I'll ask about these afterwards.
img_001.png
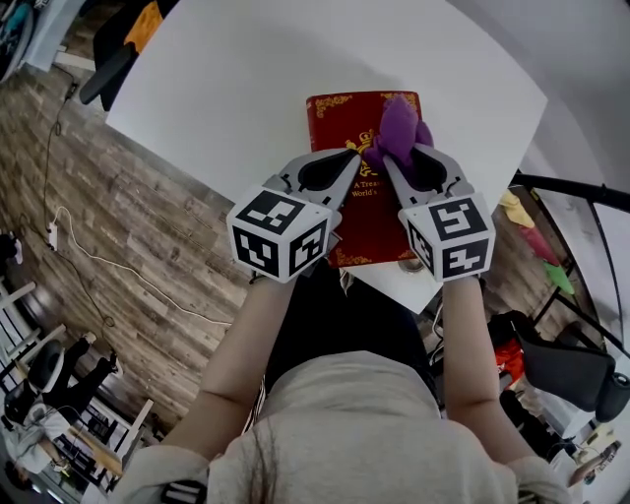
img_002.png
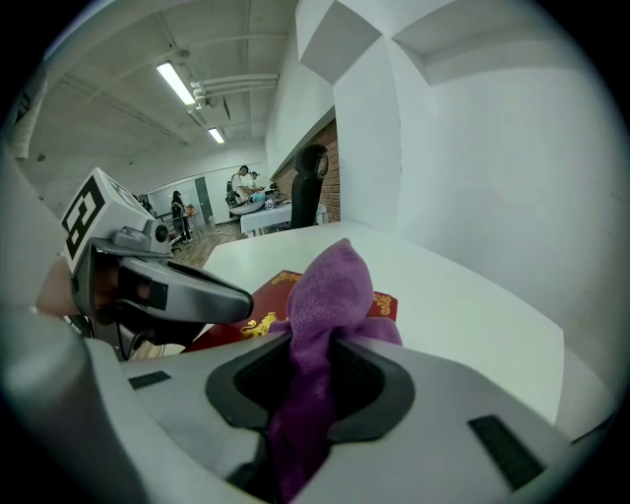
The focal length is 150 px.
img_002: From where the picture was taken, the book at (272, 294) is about 7.2 in away.
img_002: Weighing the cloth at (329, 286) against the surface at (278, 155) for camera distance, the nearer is the cloth at (329, 286).
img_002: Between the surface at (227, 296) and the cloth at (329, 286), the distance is 3.0 in.
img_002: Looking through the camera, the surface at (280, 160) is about 89.7 in away.
